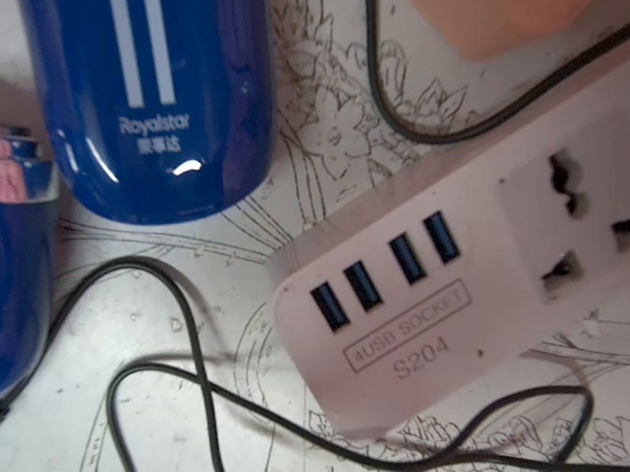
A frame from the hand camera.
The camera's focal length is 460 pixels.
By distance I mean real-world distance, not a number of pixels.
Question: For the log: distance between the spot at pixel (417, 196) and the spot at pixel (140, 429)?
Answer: around 11.1 cm

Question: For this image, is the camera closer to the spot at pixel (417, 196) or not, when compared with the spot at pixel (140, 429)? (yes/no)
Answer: yes

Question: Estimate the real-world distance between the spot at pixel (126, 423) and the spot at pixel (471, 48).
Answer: around 14.8 cm

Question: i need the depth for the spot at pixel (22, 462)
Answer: around 14.1 cm

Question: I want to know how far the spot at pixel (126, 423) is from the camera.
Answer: around 14.4 cm

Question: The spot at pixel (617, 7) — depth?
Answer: around 14.6 cm

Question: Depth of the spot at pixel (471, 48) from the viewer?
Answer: around 13.5 cm

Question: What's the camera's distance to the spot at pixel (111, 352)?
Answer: around 14.0 cm

